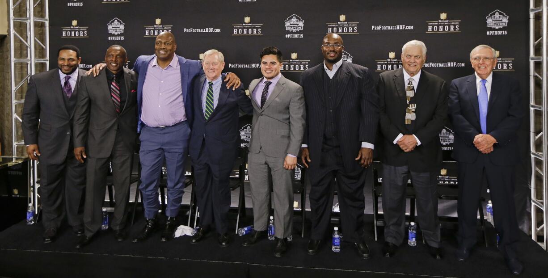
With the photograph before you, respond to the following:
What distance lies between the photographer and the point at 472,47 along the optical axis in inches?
152

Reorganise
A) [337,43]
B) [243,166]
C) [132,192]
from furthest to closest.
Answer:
[132,192] > [243,166] > [337,43]

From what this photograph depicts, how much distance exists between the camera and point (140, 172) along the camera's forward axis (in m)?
3.80

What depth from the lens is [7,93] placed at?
5.20m

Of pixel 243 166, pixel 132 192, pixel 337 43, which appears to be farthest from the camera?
pixel 132 192

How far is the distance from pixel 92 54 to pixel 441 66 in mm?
3883

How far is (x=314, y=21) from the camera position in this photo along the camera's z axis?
409cm

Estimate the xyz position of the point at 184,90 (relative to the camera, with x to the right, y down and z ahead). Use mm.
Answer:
(-765, -418, 3291)

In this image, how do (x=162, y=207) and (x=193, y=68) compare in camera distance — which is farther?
(x=162, y=207)

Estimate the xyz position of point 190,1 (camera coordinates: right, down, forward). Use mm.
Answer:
(-934, -1532, 4297)

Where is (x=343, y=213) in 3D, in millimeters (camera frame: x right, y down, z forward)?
(563, 607, 3125)

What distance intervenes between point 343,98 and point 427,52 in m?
1.56

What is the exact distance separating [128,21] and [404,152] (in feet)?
11.0

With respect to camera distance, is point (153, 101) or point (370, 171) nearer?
point (153, 101)

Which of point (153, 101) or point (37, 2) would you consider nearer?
point (153, 101)

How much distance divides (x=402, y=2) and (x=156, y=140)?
2804 millimetres

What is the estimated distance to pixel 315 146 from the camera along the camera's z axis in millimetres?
3020

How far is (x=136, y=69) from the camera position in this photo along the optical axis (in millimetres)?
3461

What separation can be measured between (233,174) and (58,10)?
9.27 feet

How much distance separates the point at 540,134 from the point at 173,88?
3.40 m

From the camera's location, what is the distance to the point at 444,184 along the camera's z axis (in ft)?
12.0

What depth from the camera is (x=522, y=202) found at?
13.0 feet

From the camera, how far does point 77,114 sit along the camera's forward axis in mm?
3252
